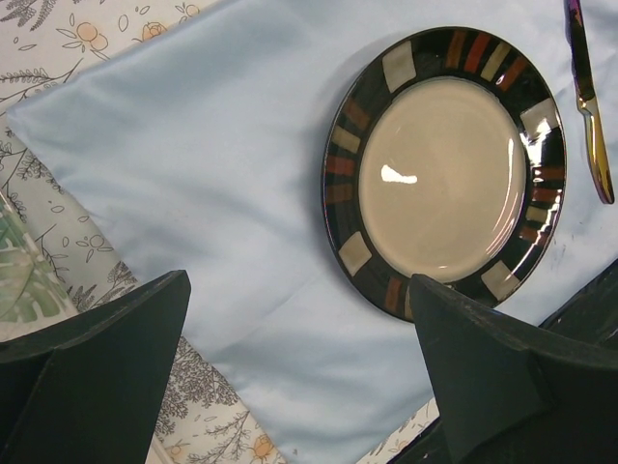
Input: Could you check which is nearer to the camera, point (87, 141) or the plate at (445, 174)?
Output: point (87, 141)
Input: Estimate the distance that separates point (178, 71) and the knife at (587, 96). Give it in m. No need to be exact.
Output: 0.36
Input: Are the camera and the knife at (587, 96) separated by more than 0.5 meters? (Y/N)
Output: N
